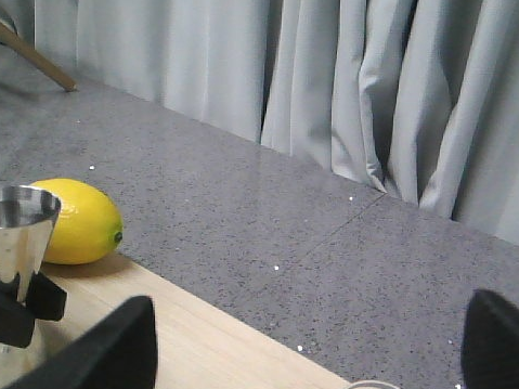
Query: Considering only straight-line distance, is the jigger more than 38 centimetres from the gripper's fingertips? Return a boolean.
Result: false
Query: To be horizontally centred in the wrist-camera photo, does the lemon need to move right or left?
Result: right
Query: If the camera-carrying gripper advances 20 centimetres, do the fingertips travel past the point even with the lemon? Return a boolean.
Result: false
